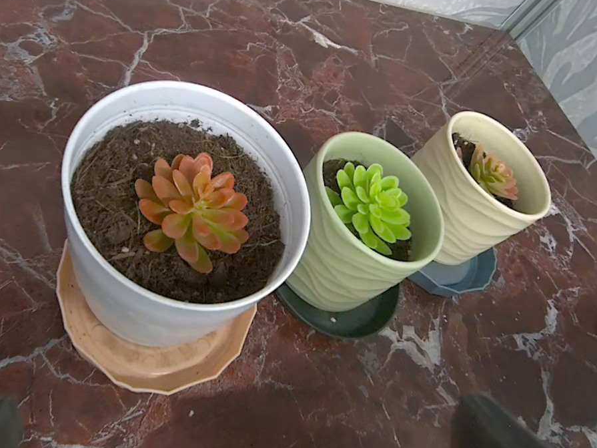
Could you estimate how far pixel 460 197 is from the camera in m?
0.386

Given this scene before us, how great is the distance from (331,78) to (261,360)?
0.322m

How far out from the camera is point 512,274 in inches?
20.21

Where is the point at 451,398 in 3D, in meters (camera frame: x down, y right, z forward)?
(0.127, 0.117, 0.401)

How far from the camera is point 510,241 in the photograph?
53.8cm

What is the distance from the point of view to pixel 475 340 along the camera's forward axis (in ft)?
1.456

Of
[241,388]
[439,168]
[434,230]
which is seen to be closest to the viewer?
[241,388]

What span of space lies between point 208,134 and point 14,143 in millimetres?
159

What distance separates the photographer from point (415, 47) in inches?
25.52

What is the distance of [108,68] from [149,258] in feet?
0.763

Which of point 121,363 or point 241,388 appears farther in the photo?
point 241,388

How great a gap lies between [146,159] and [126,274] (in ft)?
0.206

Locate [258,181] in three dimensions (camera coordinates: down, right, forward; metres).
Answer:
(-0.025, -0.026, 0.272)

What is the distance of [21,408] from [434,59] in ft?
2.052

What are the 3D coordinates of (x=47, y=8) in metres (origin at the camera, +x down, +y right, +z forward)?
(-0.188, -0.234, 0.370)

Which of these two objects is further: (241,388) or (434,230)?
(434,230)

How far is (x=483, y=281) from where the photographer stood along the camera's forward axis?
0.460 m

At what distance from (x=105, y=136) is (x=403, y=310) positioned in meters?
0.291

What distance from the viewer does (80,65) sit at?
1.184 feet

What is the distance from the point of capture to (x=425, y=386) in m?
0.394

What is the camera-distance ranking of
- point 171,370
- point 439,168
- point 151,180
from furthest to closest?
point 439,168 > point 171,370 > point 151,180

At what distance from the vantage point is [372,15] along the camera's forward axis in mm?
639

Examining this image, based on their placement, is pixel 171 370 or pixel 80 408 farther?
pixel 171 370
